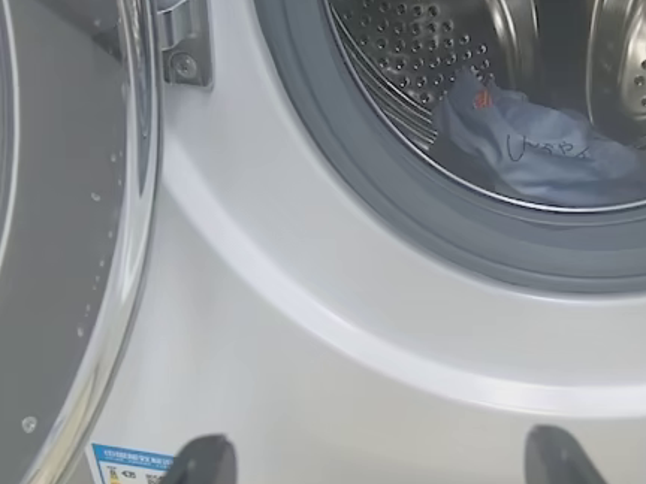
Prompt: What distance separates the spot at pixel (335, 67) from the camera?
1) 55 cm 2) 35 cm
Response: 2

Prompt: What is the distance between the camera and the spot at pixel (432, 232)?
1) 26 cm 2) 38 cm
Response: 2

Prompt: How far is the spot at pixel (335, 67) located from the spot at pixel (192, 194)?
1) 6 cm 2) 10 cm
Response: 2

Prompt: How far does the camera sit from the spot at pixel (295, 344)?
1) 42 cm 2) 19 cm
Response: 1

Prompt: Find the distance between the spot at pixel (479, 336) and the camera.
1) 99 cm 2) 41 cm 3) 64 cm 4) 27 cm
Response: 2

